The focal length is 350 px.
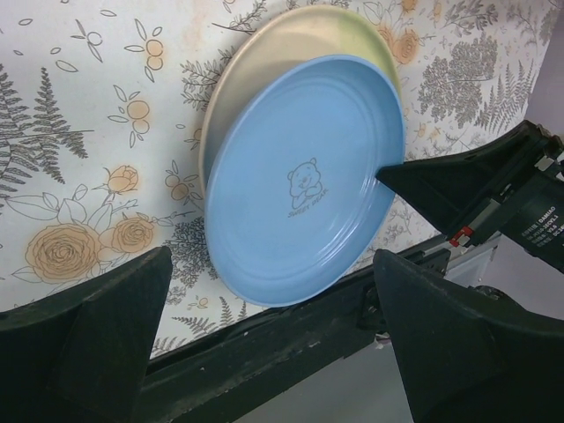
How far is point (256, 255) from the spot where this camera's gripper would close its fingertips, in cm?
13.4

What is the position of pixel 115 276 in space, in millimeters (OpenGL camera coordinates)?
(-50, -19, -107)

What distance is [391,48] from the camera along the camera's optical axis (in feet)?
1.019

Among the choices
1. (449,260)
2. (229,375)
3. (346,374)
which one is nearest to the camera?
(229,375)

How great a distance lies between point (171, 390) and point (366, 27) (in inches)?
13.75

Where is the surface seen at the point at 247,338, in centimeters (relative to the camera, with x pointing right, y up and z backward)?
(-2.8, -12.4, -34.6)

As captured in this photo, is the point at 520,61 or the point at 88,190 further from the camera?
the point at 520,61

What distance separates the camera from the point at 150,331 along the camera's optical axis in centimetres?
12.5

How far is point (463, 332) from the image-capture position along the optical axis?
0.079 metres

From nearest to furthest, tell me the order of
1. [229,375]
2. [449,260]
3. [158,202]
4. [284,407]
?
1. [158,202]
2. [229,375]
3. [284,407]
4. [449,260]

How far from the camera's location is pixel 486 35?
0.392 m

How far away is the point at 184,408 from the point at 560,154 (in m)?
0.373

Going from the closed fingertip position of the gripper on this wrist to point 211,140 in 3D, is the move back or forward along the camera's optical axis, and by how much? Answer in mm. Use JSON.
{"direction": "forward", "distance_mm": 86}

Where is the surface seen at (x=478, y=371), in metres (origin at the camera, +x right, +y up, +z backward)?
(0.044, -0.034, -0.074)

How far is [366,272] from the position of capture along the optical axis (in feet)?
1.416

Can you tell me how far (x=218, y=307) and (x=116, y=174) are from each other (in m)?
0.148

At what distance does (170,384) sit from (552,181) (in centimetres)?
34.1

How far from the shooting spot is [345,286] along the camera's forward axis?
413 mm

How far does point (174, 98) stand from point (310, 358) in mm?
343

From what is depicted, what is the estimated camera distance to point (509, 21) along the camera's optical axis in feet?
1.341

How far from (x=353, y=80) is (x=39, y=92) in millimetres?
200

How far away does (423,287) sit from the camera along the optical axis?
0.331 feet

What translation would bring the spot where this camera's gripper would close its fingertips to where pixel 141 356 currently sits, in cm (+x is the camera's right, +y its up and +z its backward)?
(-4.4, -3.0, 3.2)

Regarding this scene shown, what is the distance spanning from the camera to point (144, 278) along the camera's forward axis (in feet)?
0.393

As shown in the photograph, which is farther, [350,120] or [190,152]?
[350,120]

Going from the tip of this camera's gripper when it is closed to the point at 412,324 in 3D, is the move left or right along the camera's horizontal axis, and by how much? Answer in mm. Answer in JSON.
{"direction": "right", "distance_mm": 45}

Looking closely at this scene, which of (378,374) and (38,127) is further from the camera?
(378,374)
